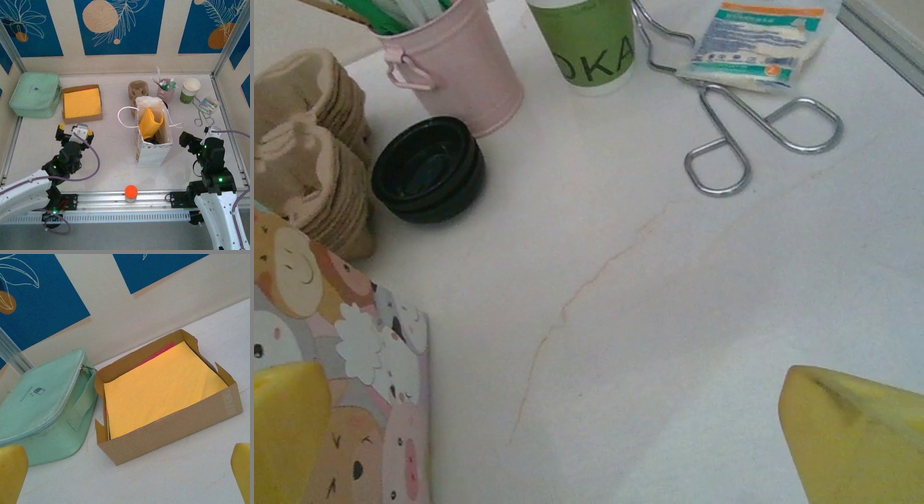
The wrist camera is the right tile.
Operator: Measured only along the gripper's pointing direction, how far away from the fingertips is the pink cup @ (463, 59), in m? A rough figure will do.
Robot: 0.31 m
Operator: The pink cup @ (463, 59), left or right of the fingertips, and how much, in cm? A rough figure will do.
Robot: left: 7 cm
